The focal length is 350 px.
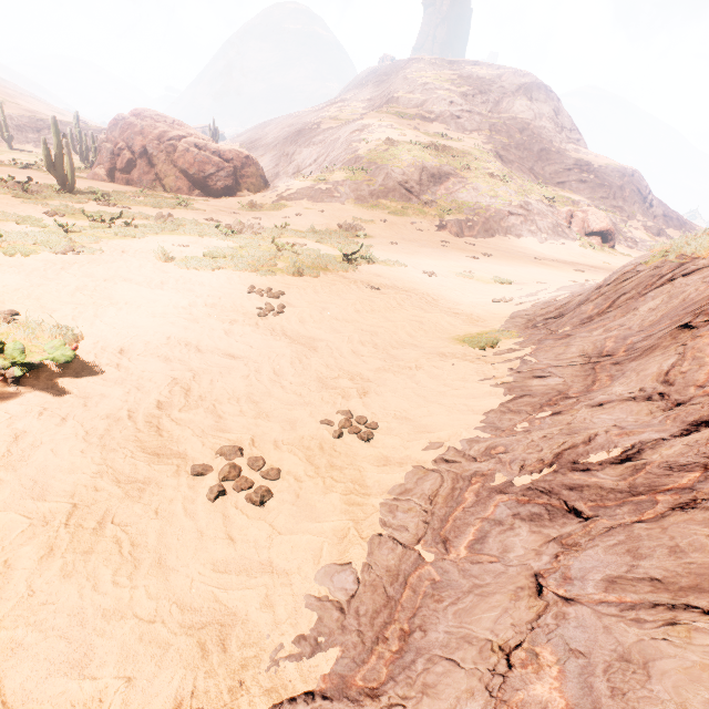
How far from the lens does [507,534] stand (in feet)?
6.72

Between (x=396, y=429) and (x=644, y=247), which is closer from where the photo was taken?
(x=396, y=429)

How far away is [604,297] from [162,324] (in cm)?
698

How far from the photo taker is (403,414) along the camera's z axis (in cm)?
376

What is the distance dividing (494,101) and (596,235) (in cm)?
3611

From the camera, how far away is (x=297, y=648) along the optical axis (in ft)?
5.69

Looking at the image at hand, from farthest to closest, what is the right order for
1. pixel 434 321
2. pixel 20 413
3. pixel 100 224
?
pixel 100 224
pixel 434 321
pixel 20 413

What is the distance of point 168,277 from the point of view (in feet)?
24.8

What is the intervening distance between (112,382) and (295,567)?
121 inches

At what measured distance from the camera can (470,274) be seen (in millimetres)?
13156

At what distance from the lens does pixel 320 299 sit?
7.75 metres

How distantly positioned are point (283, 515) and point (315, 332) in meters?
3.77

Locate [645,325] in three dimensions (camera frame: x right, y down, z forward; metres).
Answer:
(3.50, -0.35, 4.27)

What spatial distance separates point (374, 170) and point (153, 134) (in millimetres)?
15277

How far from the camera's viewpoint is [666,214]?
52062mm

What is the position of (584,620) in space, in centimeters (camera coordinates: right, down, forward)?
(90, 105, 139)

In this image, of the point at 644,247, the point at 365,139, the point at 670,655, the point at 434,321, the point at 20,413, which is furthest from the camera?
the point at 644,247

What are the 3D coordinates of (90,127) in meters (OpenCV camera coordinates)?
(-40.27, -34.53, 54.03)

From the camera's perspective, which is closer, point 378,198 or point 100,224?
point 100,224

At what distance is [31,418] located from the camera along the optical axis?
324cm

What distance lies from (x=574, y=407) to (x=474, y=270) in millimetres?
11741

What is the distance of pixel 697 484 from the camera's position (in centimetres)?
180

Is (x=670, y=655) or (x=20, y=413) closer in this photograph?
(x=670, y=655)
